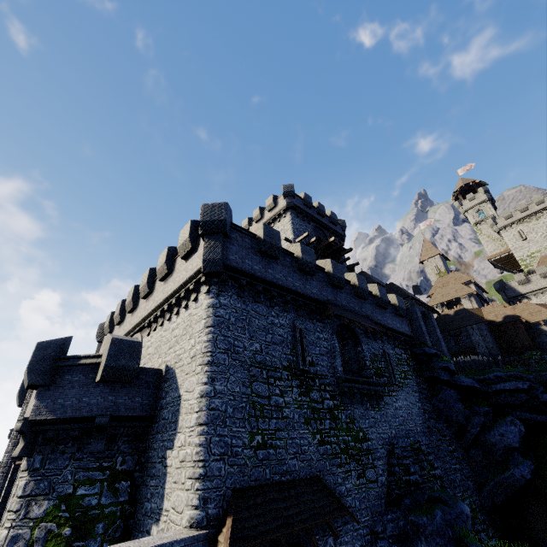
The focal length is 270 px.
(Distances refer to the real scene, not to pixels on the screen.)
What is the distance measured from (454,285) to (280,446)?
139 feet

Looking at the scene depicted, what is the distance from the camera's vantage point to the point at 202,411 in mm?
9891

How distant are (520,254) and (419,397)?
1982 inches

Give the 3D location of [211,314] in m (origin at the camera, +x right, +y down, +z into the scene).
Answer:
(-2.68, 1.76, 11.83)

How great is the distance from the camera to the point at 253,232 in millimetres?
15227

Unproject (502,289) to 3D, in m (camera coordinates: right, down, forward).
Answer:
(40.62, 2.80, 48.41)

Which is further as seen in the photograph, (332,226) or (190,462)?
(332,226)

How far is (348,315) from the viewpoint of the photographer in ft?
55.8

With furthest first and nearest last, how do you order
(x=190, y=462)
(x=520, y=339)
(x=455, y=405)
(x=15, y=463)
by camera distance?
(x=520, y=339) > (x=455, y=405) > (x=15, y=463) > (x=190, y=462)

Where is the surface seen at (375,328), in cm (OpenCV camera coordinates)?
(683, 368, 1828)

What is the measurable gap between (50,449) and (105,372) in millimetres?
3483

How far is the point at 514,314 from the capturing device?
32844mm

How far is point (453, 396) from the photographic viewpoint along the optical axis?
22250 millimetres

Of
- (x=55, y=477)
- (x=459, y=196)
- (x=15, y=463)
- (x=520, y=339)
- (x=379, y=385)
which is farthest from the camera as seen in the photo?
(x=459, y=196)

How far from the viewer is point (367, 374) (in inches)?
688

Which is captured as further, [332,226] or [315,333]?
[332,226]

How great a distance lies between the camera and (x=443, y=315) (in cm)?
3703

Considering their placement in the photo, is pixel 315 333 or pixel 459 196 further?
pixel 459 196

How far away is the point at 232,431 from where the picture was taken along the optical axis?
10.1 meters

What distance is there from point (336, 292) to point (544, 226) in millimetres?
58084

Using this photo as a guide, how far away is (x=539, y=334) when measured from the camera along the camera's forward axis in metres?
32.8

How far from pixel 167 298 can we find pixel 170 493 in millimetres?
8803

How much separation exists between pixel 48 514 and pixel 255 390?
28.4ft
